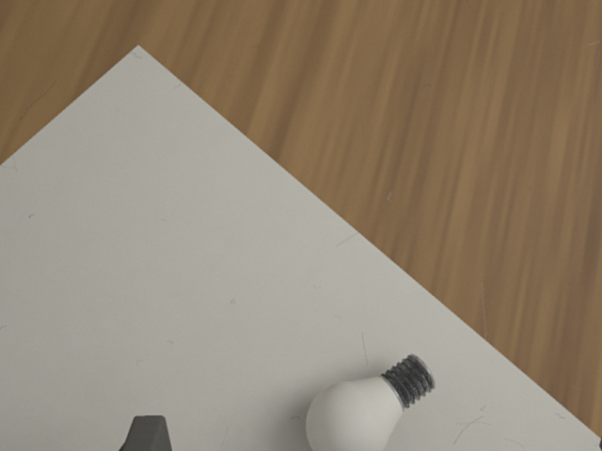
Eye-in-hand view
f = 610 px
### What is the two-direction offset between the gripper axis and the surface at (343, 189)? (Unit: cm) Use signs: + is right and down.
(-0.8, -1.8)

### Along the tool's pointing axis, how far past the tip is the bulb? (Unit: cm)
2.1

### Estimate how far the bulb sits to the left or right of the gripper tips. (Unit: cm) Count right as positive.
-0.4

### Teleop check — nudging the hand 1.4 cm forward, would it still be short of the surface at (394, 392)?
yes

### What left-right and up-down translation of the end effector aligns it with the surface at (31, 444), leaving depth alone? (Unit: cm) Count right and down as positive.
(-8.8, 2.2)

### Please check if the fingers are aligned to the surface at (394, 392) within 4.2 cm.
yes

